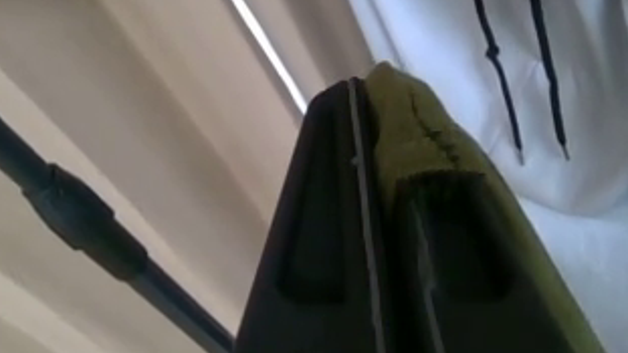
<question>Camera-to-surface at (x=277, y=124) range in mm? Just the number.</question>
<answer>674</answer>
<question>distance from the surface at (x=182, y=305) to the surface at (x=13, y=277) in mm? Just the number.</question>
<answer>323</answer>
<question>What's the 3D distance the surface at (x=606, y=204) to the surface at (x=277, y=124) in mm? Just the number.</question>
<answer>333</answer>
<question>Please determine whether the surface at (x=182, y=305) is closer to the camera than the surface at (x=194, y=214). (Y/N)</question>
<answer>Y</answer>
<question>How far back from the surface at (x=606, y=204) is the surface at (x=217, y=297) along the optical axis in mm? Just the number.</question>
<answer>380</answer>
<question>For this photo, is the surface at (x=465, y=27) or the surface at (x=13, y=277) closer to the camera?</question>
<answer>surface at (x=465, y=27)</answer>
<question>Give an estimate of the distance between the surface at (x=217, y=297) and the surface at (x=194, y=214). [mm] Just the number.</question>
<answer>155</answer>
